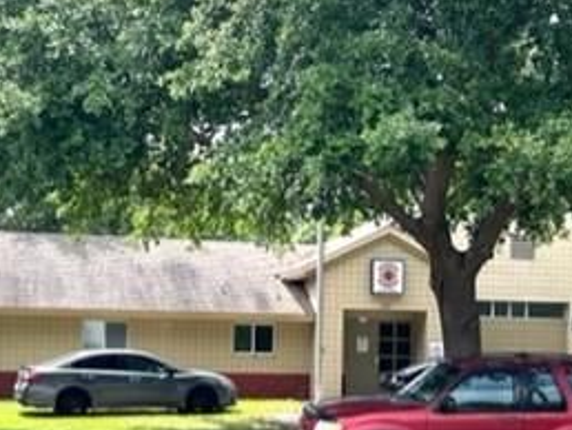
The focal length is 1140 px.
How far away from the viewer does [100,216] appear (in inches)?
708

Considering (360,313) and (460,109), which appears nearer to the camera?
(460,109)

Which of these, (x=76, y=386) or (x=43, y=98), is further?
(x=76, y=386)

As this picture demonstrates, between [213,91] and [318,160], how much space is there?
2446mm

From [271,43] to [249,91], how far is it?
1248mm

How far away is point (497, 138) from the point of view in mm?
10845

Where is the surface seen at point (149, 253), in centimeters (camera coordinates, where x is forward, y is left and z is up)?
(3349, 398, -115)

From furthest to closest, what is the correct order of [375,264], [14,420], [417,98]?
1. [375,264]
2. [14,420]
3. [417,98]

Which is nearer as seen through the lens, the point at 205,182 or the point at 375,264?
the point at 205,182

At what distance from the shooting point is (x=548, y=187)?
10891 millimetres

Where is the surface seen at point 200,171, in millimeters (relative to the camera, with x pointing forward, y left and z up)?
(12232, 904, 451)

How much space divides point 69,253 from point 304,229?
54.8ft

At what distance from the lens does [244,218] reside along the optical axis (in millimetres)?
15902

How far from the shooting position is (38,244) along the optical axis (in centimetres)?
3350

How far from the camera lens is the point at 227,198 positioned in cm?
1335

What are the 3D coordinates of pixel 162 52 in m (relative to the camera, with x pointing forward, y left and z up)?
(12.74, 1.34, 1.77)

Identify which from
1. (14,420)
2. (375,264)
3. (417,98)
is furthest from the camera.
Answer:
(375,264)

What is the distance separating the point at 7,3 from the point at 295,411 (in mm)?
15283

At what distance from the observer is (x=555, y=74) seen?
1205cm

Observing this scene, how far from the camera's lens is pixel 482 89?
38.1 feet

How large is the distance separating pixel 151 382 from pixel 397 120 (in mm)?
16126

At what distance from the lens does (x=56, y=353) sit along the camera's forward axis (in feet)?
101

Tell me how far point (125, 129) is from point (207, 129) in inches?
50.2
